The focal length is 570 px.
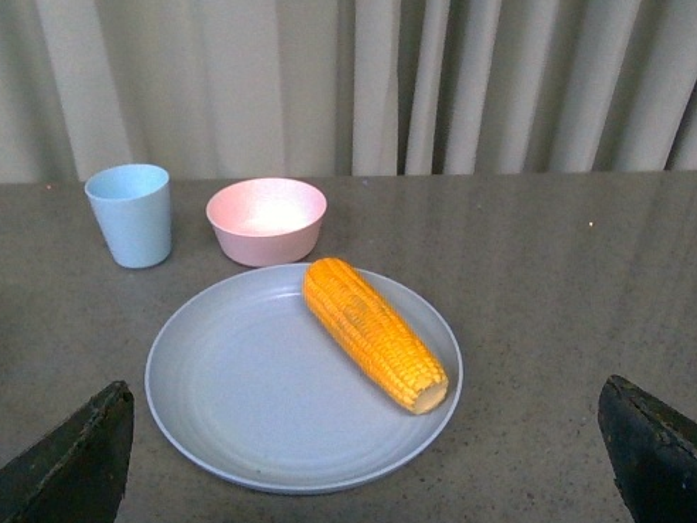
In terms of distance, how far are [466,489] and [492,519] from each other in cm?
2.3

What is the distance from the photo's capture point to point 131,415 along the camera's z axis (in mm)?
97

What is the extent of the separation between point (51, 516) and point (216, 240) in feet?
1.809

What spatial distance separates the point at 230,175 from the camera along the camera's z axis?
29.07 inches

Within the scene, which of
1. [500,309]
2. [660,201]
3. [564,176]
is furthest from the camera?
[564,176]

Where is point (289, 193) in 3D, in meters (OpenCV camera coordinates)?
(-0.064, -0.074, 0.613)

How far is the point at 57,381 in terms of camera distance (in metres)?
0.419

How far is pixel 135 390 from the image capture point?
41.4cm

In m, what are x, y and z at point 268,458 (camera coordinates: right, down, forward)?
(-0.052, 0.128, 0.362)

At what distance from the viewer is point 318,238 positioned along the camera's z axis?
1.997ft

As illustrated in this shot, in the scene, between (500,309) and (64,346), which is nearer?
(64,346)

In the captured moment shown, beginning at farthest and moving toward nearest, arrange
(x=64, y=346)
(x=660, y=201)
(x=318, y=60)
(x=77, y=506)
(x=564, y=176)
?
(x=564, y=176)
(x=660, y=201)
(x=318, y=60)
(x=64, y=346)
(x=77, y=506)

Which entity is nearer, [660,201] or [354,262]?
[354,262]

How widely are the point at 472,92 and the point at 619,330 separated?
0.334 m

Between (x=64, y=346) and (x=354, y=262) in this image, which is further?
(x=354, y=262)

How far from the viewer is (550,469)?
0.368 metres

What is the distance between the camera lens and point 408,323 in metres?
0.452

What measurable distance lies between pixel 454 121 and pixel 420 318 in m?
0.347

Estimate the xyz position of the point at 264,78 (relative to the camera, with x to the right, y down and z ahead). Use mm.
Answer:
(-99, -214, 659)

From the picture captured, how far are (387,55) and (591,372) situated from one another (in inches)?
15.82

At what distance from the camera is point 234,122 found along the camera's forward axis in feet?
2.262

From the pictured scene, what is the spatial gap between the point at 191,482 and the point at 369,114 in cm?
48.3

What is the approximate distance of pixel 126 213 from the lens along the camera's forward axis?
50.9 cm
